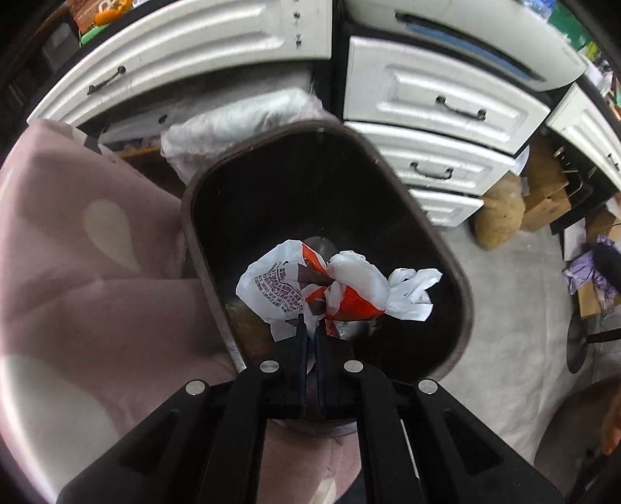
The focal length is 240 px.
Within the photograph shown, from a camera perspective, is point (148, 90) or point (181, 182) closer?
point (148, 90)

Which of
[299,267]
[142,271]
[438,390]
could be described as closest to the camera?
[438,390]

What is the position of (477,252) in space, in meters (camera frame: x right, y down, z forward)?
(0.629, -0.028, 0.742)

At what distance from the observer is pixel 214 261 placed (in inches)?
8.82

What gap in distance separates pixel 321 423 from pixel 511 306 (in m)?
0.933

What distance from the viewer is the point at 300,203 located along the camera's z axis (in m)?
0.372

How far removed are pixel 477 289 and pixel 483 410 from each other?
18.19 inches

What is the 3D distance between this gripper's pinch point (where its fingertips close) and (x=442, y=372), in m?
0.126

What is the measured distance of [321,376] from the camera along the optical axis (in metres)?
0.078

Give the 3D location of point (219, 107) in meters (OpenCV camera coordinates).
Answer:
(-0.174, -0.288, 0.359)

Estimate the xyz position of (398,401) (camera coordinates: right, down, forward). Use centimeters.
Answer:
(2.9, 4.7, 6.6)

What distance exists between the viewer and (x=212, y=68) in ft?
0.847

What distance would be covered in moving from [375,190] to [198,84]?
508 mm

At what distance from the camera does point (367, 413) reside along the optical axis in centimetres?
5.5

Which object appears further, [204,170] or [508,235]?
[508,235]

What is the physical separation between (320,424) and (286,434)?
0.106 ft

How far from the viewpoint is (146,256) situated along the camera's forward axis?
18.6cm

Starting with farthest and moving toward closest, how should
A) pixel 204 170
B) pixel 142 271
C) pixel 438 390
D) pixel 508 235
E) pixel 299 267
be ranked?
pixel 508 235 → pixel 204 170 → pixel 142 271 → pixel 299 267 → pixel 438 390

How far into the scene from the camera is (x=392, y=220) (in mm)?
245

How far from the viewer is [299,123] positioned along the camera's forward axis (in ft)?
0.800

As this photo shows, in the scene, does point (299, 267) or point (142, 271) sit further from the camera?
point (142, 271)

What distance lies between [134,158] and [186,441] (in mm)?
680

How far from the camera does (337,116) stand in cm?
38.3

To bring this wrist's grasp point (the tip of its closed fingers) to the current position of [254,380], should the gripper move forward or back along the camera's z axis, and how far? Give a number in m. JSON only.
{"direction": "back", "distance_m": 0.061}

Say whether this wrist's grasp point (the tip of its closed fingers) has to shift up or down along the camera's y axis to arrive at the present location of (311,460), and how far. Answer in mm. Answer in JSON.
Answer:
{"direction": "down", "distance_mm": 122}

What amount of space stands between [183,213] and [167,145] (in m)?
0.330

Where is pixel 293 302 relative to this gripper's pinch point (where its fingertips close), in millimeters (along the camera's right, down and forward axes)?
(-9, -13, -12)
